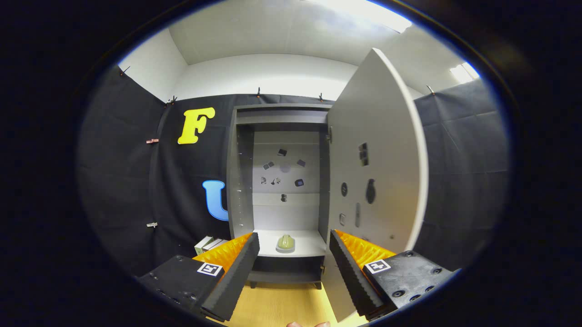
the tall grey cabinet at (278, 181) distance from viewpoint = 74.9 centimetres
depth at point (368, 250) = 9.1 centimetres
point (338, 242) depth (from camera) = 11.6 centimetres
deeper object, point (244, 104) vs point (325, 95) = Point (325, 95)
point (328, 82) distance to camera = 134.8 centimetres
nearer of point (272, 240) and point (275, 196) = Point (272, 240)
